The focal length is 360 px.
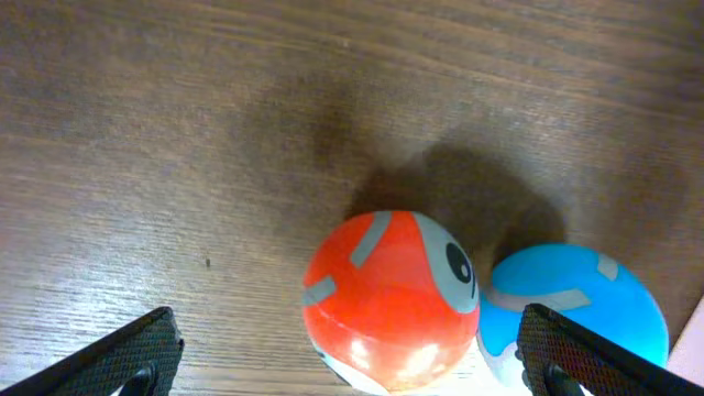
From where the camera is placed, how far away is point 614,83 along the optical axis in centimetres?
13.5

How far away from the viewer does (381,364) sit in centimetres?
9.8

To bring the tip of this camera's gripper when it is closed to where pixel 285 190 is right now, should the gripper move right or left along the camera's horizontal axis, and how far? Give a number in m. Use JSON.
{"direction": "left", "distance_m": 0.026}

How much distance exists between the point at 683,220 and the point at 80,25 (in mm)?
250

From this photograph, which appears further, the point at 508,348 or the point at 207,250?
the point at 207,250

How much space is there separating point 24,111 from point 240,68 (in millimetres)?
78

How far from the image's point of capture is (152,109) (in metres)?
0.128

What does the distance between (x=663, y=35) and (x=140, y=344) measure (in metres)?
0.193

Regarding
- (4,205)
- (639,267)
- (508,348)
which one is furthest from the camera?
(639,267)

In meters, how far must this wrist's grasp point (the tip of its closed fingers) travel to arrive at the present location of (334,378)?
0.097

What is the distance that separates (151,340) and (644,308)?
0.460ft

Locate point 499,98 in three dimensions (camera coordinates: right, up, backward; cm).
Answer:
(5.5, 3.8, -13.4)

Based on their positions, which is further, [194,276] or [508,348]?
[194,276]

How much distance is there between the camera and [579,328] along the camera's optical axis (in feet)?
0.250

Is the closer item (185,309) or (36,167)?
(36,167)

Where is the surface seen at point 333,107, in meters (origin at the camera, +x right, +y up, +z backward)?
(-0.007, 0.034, -0.132)

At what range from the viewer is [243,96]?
0.421ft

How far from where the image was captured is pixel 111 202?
0.139 meters

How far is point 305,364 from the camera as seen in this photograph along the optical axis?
17.1 cm

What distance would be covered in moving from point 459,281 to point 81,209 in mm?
143

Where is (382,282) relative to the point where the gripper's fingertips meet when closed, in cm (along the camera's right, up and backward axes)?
(0.9, 1.1, -0.3)

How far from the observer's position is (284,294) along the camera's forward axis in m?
0.157

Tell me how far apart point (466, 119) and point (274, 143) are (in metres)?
0.074

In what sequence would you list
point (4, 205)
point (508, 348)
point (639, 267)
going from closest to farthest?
point (508, 348)
point (4, 205)
point (639, 267)

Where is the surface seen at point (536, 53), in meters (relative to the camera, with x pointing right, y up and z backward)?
(0.067, 0.053, -0.129)

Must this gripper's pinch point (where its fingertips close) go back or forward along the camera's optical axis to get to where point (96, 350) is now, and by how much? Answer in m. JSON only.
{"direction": "back", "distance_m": 0.026}

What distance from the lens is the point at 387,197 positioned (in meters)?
0.144
